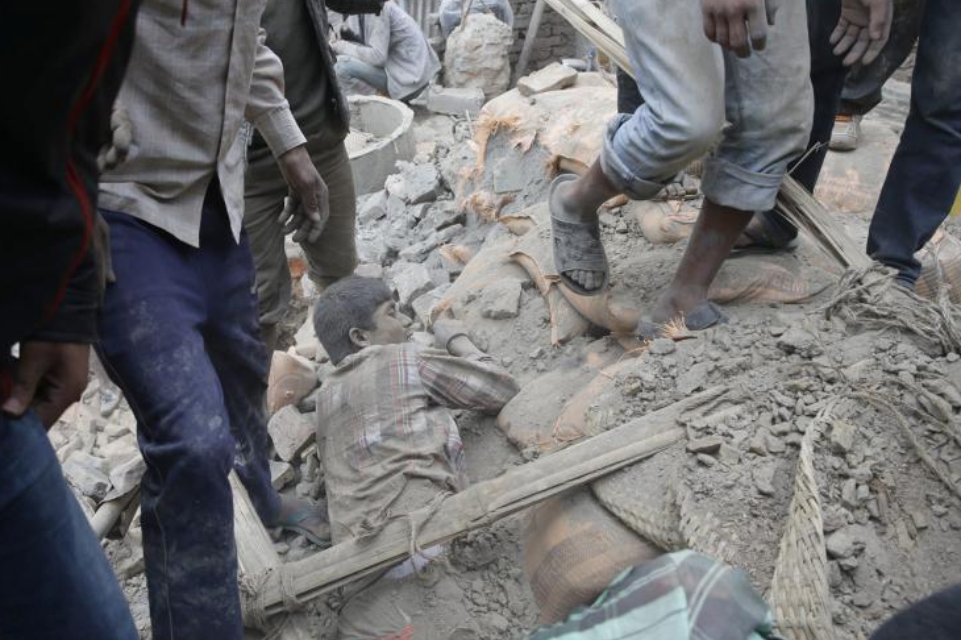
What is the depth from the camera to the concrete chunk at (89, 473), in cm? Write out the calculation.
Edge pixels: (72, 451), (104, 499)
Actual size across the view ≈ 22.1 cm
Apparent size = √((104 − 72)² + (499 − 451)²) = 58 px
Focal length ≈ 850 px
Depth = focal length × actual size ÷ apparent size = 850 × 22.1 ÷ 58 = 323.9 cm
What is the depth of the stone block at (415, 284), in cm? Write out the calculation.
Edge pixels: (395, 292), (427, 268)
Actual size across the view ≈ 20.9 cm
Apparent size = √((427 − 395)² + (292 − 268)²) = 40 px
Depth = focal length × actual size ÷ apparent size = 850 × 20.9 ÷ 40 = 444.1 cm
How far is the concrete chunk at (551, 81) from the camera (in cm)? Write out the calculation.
Edge pixels: (516, 86), (578, 72)
Actual size across the view ≈ 39.5 cm
Apparent size = √((578 − 516)² + (86 − 72)²) = 64 px
Depth = focal length × actual size ÷ apparent size = 850 × 39.5 ÷ 64 = 524.6 cm
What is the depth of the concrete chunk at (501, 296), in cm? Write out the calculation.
Edge pixels: (479, 299), (520, 298)
Actual size across the view ≈ 16.9 cm
Apparent size = √((520 − 479)² + (299 − 298)²) = 41 px
Depth = focal length × actual size ÷ apparent size = 850 × 16.9 ÷ 41 = 350.4 cm
